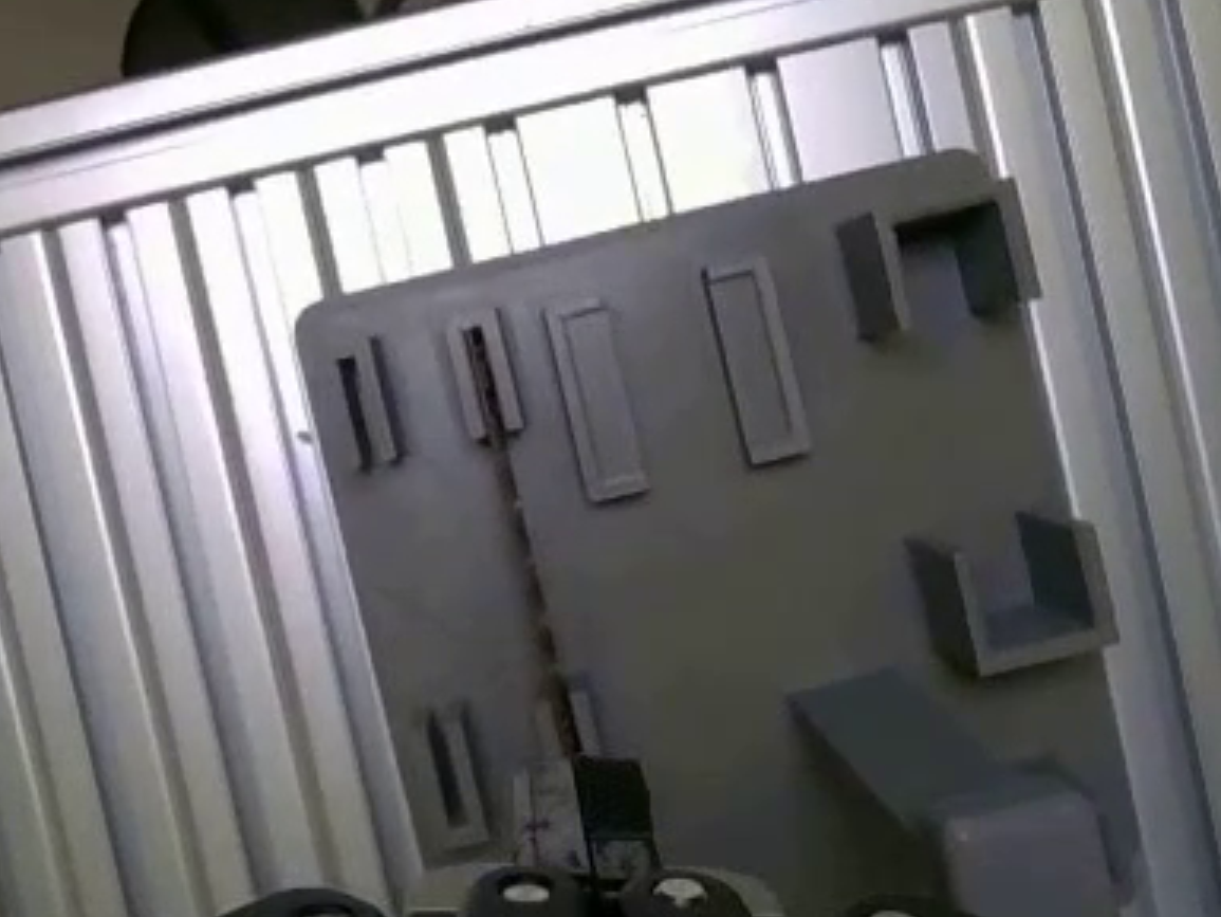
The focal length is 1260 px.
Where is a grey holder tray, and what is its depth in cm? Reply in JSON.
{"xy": [778, 426], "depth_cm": 35.7}
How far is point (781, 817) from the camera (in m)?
0.37
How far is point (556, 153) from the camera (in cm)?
37.2
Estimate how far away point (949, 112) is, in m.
0.37
